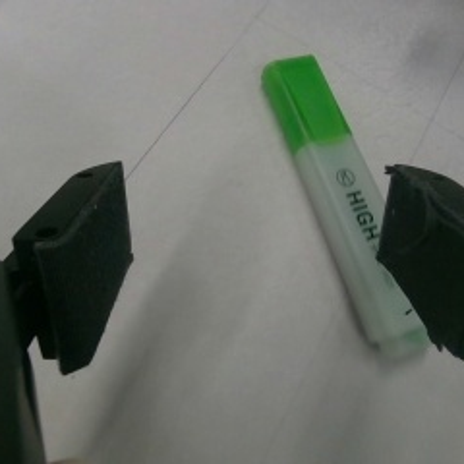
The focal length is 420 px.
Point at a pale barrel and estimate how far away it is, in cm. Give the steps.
Pixel: (360, 232)
Opposite edges: (289, 59), (407, 355)
Apparent size = √((407 − 289)² + (355 − 59)²) = 319 px
Real size ≈ 12.0 cm
Distance = focal length × real size / apparent size = 420 × 12.0 / 319 = 15.8 cm
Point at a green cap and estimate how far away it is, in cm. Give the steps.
Pixel: (306, 97)
Opposite edges: (277, 115), (329, 89)
Apparent size = √((329 − 277)² + (115 − 89)²) = 58 px
Real size ≈ 2.3 cm
Distance = focal length × real size / apparent size = 420 × 2.3 / 58 = 16.7 cm
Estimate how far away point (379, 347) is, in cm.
14.7
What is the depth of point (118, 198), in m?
0.102
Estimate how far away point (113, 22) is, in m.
0.180
